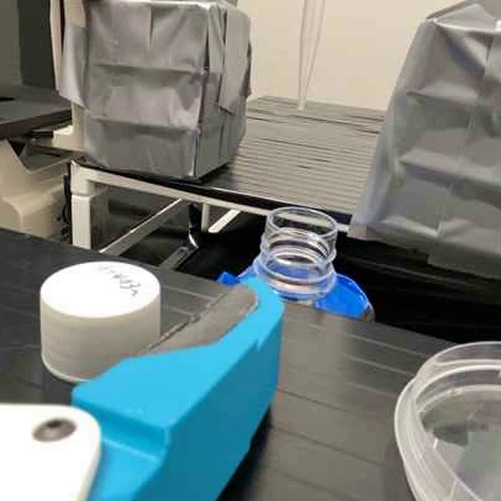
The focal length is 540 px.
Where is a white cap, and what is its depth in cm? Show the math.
Location: (98, 307)
Edges: (41, 322), (159, 322)
Size in the image = 159 − 41 = 118 px
Actual size ≈ 3.8 cm
Distance = focal length × actual size ÷ size in the image = 540 × 3.8 ÷ 118 = 17.4 cm
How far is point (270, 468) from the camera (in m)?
0.147
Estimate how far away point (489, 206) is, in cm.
28.4
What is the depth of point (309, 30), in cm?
28.7
